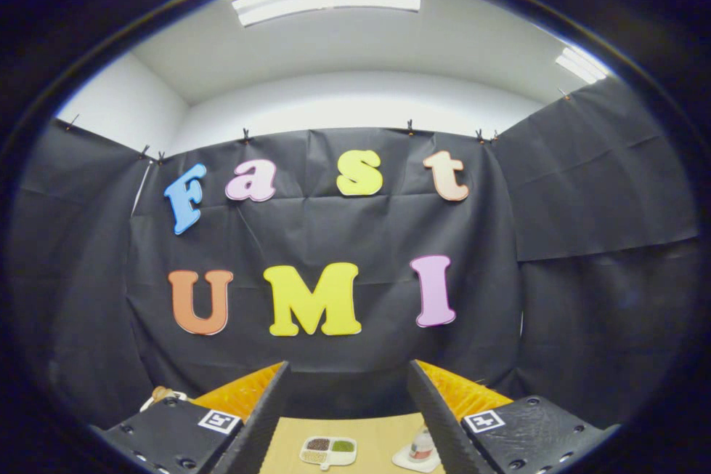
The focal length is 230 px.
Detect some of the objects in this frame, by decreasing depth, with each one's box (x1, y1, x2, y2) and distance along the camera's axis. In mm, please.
- orange letter: [423, 151, 469, 201], 940 mm
- yellow letter: [337, 150, 383, 196], 892 mm
- pink letter: [410, 255, 456, 327], 841 mm
- pink letter: [226, 159, 276, 202], 831 mm
- yellow letter: [264, 262, 362, 336], 819 mm
- blue letter: [164, 164, 206, 235], 795 mm
- orange letter: [168, 270, 233, 335], 742 mm

